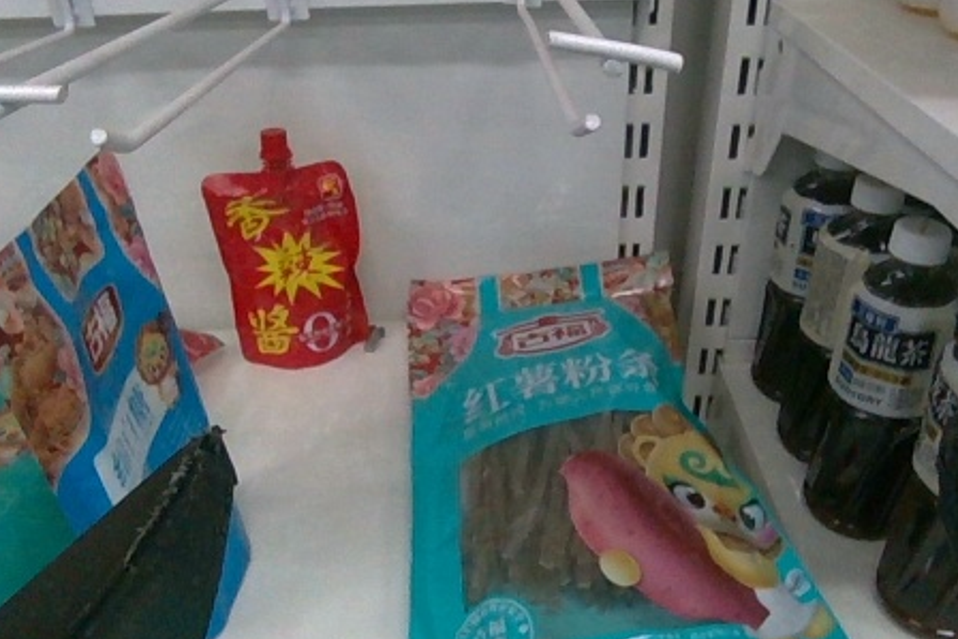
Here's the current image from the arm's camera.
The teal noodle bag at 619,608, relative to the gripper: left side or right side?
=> right
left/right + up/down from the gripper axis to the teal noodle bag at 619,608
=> 4.6 centimetres right / 26.0 centimetres down
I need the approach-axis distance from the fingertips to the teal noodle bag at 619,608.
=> 18.4 centimetres
